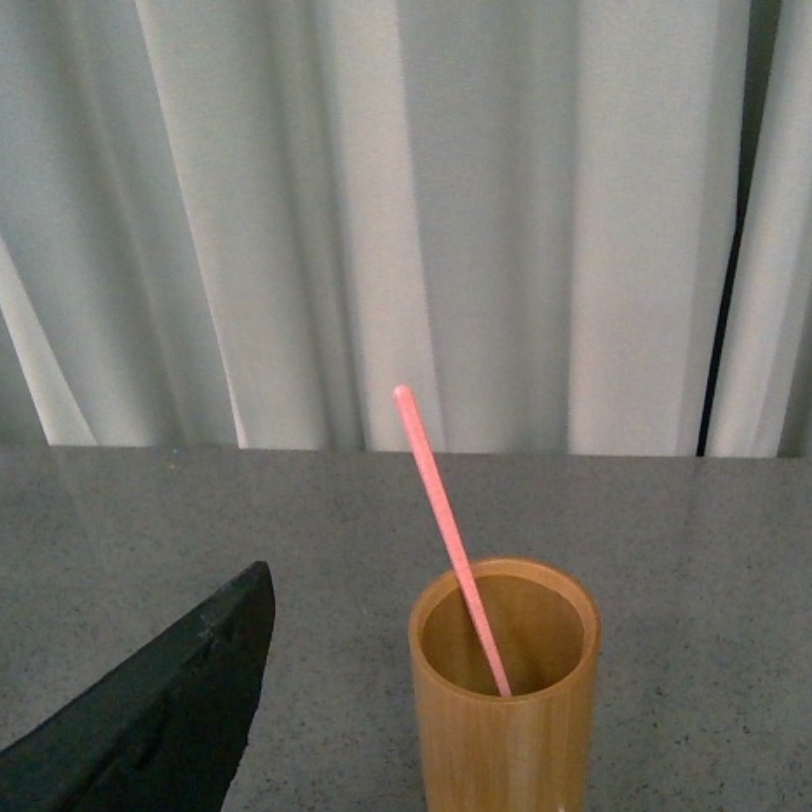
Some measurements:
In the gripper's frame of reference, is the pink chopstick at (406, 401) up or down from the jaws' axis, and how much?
70 mm down.
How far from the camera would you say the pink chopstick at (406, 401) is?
Approximately 298 mm.
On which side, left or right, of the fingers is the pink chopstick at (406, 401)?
Left.
